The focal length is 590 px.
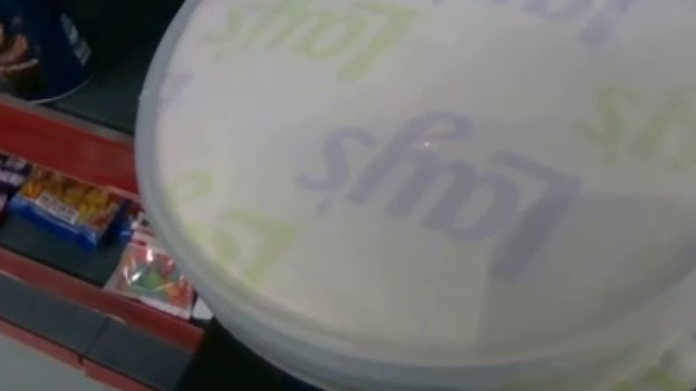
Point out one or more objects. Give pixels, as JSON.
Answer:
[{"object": "lidded can", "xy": [451, 142]}]

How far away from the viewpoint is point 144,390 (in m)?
1.146

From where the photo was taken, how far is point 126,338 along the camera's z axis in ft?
3.865

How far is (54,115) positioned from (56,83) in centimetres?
2.2

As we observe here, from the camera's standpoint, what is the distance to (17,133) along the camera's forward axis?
0.422 meters

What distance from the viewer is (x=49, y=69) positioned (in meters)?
0.389

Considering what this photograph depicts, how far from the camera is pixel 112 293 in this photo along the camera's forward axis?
2.604 ft

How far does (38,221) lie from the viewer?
84.6 cm

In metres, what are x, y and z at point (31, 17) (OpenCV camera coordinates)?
(-0.187, -0.106, 0.357)

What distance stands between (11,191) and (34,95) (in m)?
0.552

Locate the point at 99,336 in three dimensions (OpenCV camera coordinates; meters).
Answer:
(-0.482, 0.275, 1.188)

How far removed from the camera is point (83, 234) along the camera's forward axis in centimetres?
81.5

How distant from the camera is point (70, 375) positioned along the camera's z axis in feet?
4.016
